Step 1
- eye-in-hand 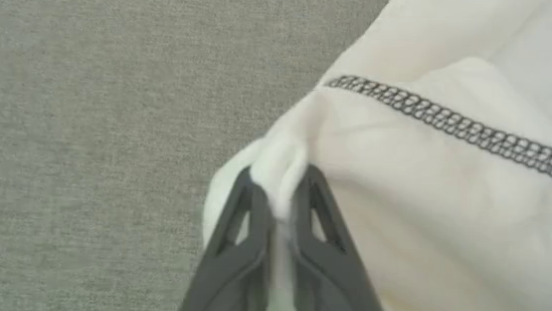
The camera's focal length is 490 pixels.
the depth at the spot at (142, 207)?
179 millimetres
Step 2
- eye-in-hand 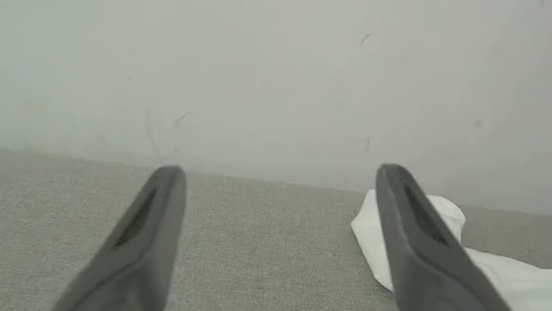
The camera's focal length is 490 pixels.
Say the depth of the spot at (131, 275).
81 millimetres
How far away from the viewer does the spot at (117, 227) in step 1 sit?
175 millimetres
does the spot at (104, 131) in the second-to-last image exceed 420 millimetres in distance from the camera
no
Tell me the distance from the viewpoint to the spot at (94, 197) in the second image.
403 millimetres
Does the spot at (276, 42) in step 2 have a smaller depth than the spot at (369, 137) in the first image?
no
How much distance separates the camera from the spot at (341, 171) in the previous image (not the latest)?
111 millimetres
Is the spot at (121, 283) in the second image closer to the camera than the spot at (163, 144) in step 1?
yes
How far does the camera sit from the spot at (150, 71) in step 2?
564 millimetres
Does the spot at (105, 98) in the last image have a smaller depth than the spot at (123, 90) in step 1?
no
